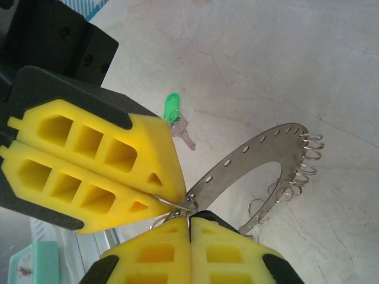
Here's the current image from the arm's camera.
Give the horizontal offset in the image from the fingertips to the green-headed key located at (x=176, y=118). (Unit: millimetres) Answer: 16 millimetres to the left
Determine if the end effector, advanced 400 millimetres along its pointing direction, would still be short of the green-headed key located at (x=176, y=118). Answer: No
